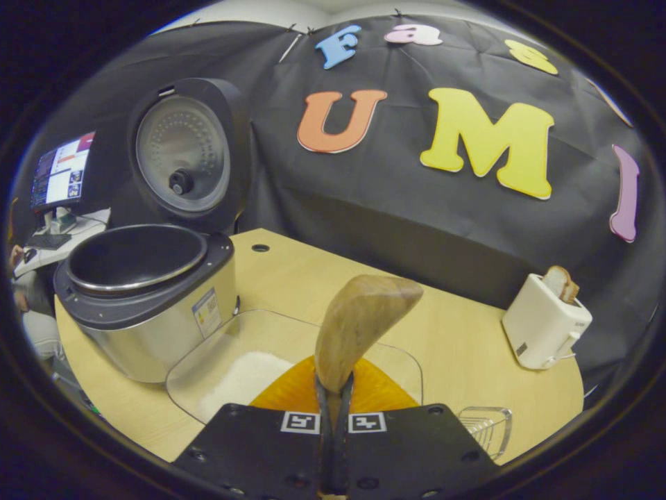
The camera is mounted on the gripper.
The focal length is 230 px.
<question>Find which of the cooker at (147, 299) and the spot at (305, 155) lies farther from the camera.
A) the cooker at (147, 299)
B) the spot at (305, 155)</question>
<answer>B</answer>
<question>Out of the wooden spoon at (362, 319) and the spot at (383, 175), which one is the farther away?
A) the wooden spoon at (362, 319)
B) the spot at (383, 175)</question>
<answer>B</answer>
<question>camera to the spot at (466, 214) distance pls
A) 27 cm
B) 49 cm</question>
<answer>B</answer>
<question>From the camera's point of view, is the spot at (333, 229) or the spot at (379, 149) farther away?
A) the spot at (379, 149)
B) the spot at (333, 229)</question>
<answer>B</answer>
